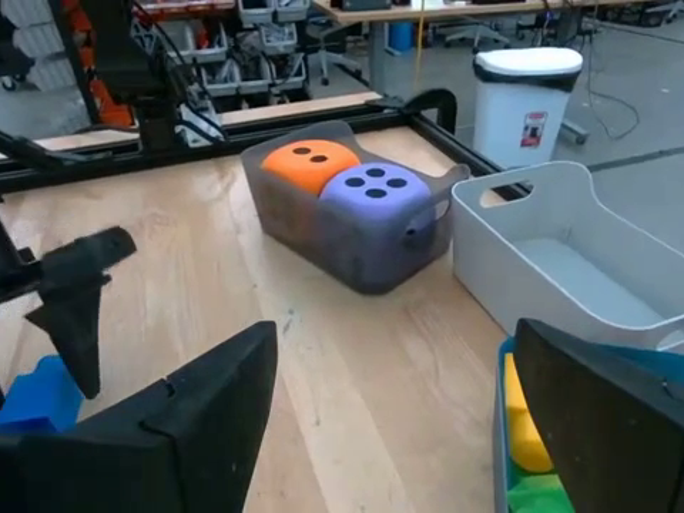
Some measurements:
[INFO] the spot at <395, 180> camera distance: 39.5 centimetres
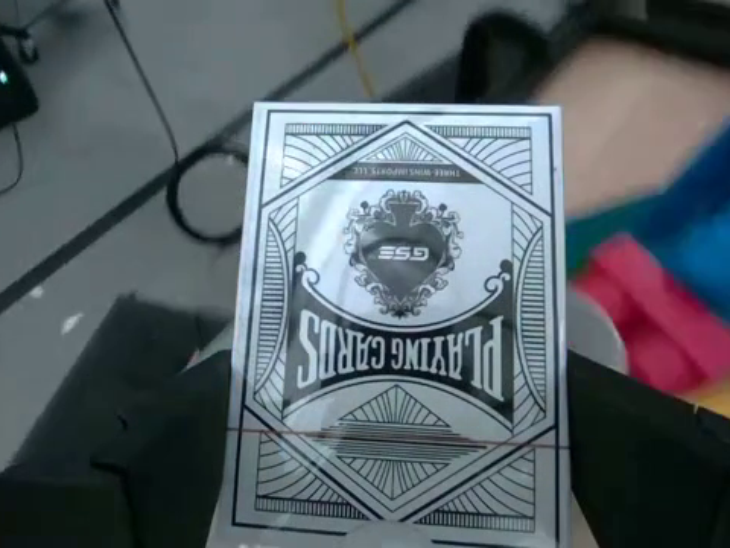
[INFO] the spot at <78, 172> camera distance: 164.1 centimetres
